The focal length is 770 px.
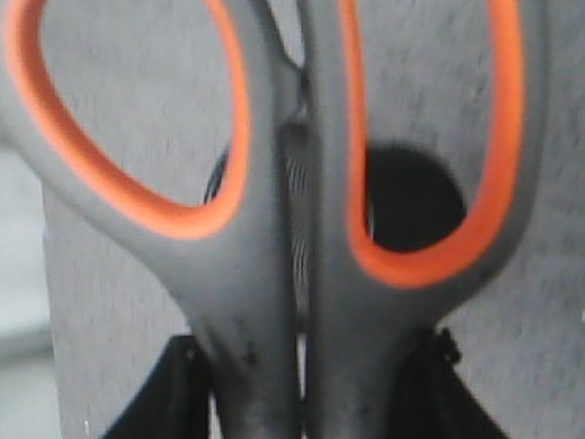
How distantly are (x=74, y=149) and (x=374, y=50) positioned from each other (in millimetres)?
318

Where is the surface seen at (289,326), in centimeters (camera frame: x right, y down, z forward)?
(0.0, 1.5, 10.9)

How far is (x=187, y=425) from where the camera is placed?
0.291ft

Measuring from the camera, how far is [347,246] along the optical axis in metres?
0.102

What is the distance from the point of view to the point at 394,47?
39.4 cm

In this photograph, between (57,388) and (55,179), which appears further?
(57,388)

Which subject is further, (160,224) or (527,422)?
(527,422)

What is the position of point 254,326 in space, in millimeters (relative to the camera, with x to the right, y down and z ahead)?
(-5, 15, 108)

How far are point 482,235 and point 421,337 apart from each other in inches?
0.70

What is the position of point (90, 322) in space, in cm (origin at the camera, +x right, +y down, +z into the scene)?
(-13.4, 6.8, 52.0)

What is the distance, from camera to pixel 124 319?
0.502 metres

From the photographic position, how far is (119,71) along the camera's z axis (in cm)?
51.2

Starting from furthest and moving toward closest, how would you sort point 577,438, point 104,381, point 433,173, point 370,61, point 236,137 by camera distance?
point 104,381 → point 370,61 → point 433,173 → point 577,438 → point 236,137

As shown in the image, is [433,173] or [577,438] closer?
[577,438]

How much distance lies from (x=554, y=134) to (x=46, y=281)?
1.187 ft

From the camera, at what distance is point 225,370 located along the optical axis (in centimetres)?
11.1

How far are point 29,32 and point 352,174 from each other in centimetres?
4.6

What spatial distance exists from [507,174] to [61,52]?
49.7cm

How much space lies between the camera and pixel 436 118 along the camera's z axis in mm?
379

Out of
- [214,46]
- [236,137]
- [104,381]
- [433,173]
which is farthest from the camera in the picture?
[104,381]

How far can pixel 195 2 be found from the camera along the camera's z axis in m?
0.475

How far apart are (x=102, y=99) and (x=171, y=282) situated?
43.7cm

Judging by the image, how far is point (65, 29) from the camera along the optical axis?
0.545 meters
